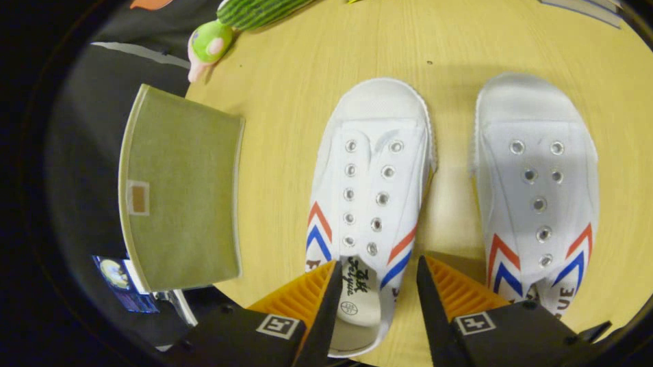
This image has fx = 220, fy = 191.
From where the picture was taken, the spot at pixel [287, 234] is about 22.1 centimeters away.
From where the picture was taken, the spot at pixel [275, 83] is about 27.2 centimeters away.
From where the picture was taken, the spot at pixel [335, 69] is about 21.5 centimeters away.
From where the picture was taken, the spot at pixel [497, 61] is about 11.7 centimeters away.
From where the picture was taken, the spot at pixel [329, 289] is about 10.9 centimeters away.
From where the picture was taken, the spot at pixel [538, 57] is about 9.1 centimeters away.
